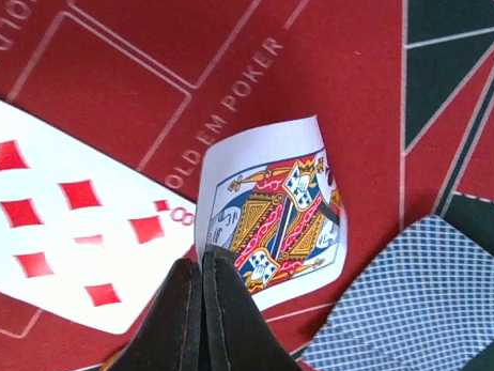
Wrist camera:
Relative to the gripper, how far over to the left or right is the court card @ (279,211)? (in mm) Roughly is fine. 23mm to the right.
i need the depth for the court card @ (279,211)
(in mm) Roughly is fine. 127mm.
